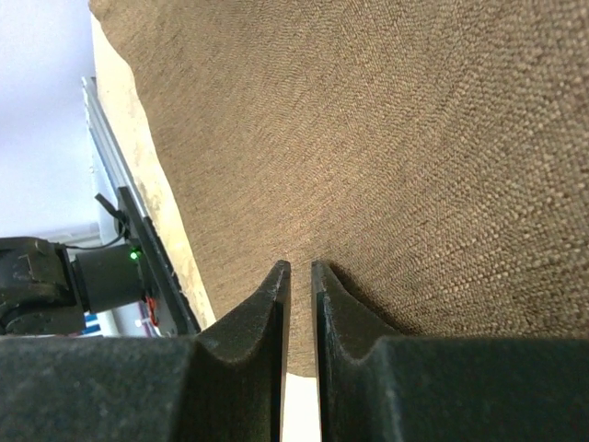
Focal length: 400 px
Judge whether the surface at [245, 87] lies more than 320 millimeters away from the camera. Nope.
Assess if the surface at [357, 98] is at a larger distance from the camera than the surface at [262, 145]. Nope.
What's the straight distance from the surface at [357, 98] over to the surface at [371, 170]? Answer in mm. 21 millimeters.
depth of the surface at [421, 29]
Answer in mm. 93 millimeters.
From the camera's point of view, is the surface at [371, 170] more than 200 millimeters away? Nope.
farther from camera: the surface at [373, 261] or the surface at [151, 63]? The surface at [151, 63].
Length of the straight line joining the surface at [421, 29] and the surface at [245, 87]? Answer in mm. 90 millimeters.
Between the surface at [262, 145] and the surface at [373, 261], what's the distance? Answer in mm. 71 millimeters.
